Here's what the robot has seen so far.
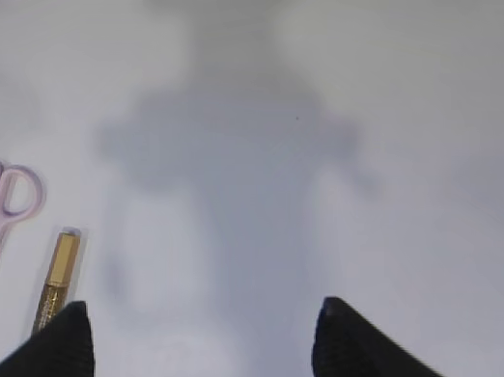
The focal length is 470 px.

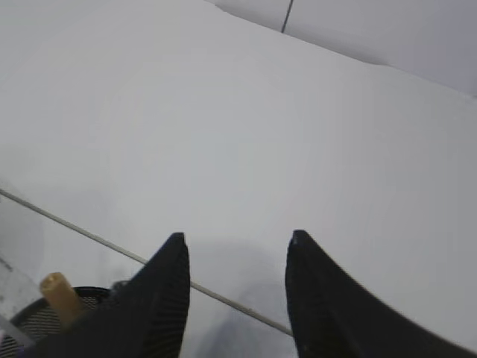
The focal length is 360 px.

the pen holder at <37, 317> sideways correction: Left by 10.3 centimeters.
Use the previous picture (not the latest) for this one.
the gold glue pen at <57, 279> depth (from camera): 29.2 centimeters.
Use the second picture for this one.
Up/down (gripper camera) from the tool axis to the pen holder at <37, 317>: Down.
